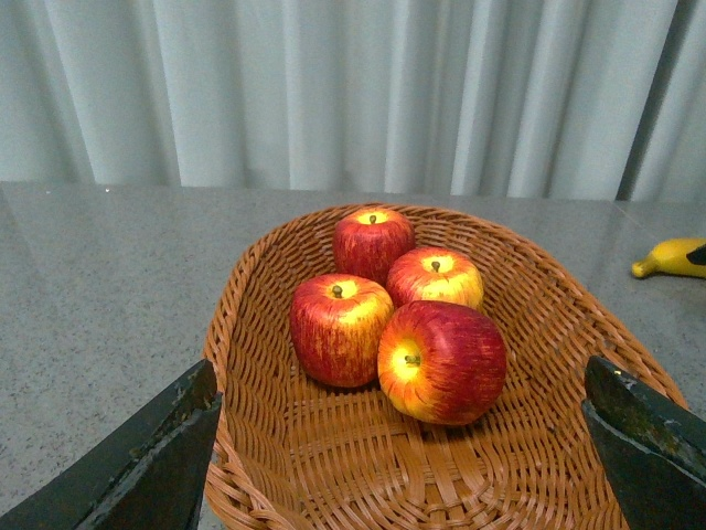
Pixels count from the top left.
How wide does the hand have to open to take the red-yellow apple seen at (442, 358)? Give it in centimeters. I'd say 6.9 cm.
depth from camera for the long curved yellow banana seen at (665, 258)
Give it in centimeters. I'd estimate 43.6 cm.
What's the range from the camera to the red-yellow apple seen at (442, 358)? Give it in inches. That's 8.7 in.
